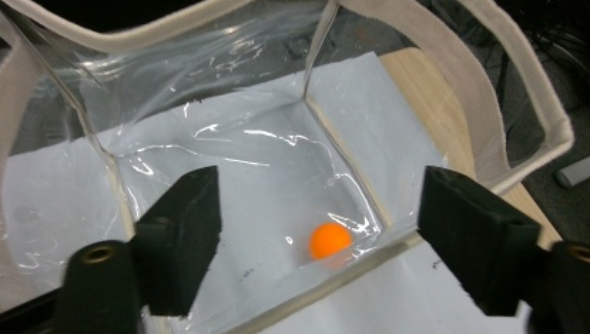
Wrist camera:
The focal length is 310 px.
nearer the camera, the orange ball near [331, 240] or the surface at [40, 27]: The surface at [40, 27].
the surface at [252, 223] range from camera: 31.9 centimeters.
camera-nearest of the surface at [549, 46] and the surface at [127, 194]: The surface at [127, 194].
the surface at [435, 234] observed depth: 9.3 centimeters.
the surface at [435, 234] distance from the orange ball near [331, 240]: 22.0 centimeters.
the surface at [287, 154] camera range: 35.3 centimeters.
